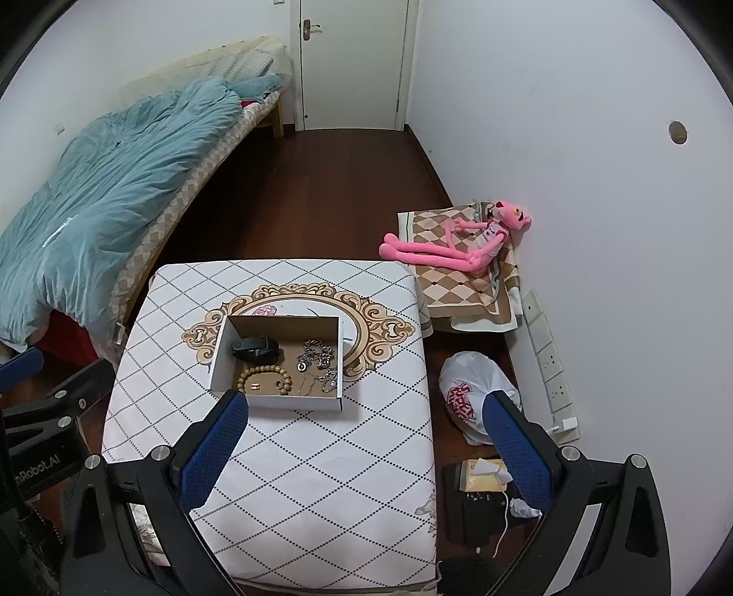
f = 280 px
Q: How far apart are the spot at pixel (366, 501) and the spot at pixel (314, 216) in real space, point to point in centimeters?
A: About 127.3 cm
Q: Of the two, the spot at pixel (429, 414) and the spot at pixel (359, 215), which one is farther back?
A: The spot at pixel (359, 215)
Q: Between the spot at pixel (429, 414) and the spot at pixel (331, 425), what's the distance in centimeters?
A: About 14.6 cm
Q: How far back from the lens is the spot at pixel (331, 425) in centimeters?
A: About 38.0 cm
Q: How far back from the lens is the spot at pixel (366, 501) in centimeters?
A: About 32.0 cm
Q: How far are the spot at pixel (510, 415) and the spot at pixel (359, 215) from each other in centimeters?
A: About 137.0 cm
Q: Range to the spot at pixel (252, 107) in centimeters?
A: About 122.6 cm
